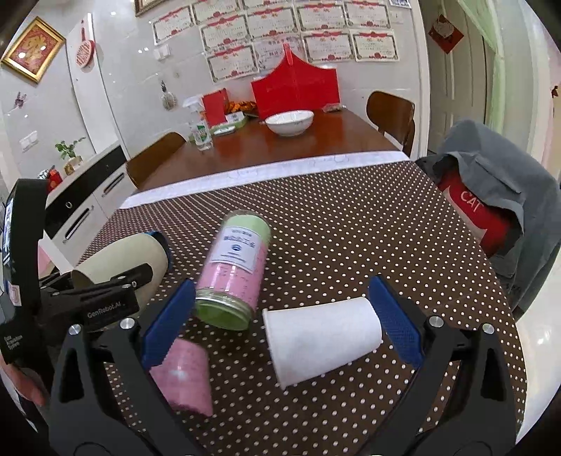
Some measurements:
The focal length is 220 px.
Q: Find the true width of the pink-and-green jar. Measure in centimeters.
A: 6.4
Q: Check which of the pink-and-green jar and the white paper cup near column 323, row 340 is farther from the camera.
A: pink-and-green jar
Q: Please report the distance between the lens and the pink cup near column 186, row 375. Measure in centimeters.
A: 13.3
